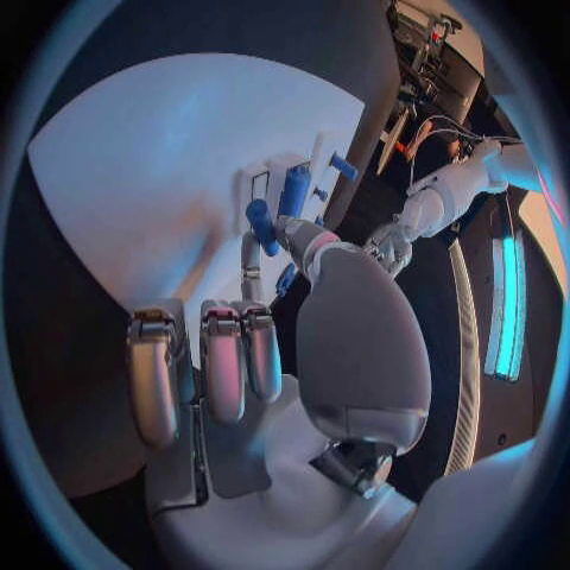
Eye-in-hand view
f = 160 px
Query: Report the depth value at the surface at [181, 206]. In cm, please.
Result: 8.5 centimetres.
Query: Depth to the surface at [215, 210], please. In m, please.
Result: 0.112 metres.
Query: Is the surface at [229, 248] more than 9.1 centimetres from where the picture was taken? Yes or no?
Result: Yes.
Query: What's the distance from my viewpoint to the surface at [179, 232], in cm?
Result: 9.4 centimetres.
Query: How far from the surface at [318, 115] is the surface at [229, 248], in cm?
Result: 15.3 centimetres.
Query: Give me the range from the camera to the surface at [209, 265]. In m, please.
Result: 0.140 metres.
